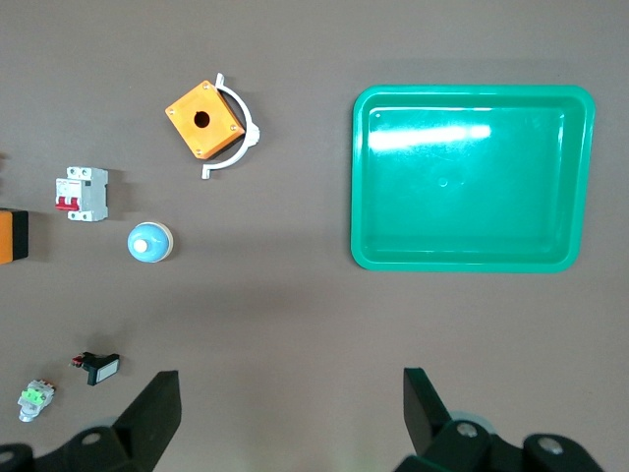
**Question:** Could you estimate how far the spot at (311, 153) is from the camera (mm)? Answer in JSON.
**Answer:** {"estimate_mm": 566}

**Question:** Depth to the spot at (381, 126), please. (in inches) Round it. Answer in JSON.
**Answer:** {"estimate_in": 22}

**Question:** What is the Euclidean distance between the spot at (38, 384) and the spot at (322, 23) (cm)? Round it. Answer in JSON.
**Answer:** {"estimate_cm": 73}

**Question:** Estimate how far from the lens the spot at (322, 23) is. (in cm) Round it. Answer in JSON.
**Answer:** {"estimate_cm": 54}

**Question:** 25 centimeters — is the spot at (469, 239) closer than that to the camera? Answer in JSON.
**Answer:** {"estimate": false}

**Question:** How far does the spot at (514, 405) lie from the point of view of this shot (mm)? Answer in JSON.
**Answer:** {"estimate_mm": 617}

